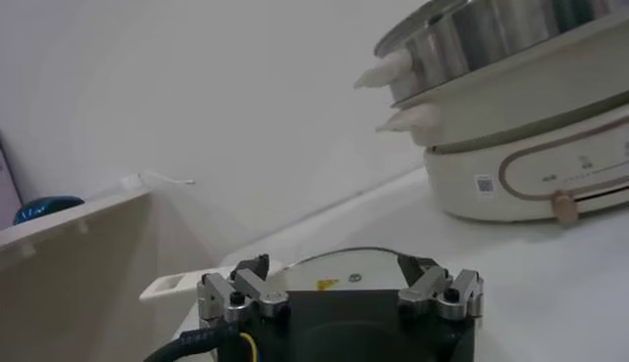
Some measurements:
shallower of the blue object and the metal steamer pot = The metal steamer pot
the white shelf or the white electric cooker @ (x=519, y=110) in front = The white electric cooker
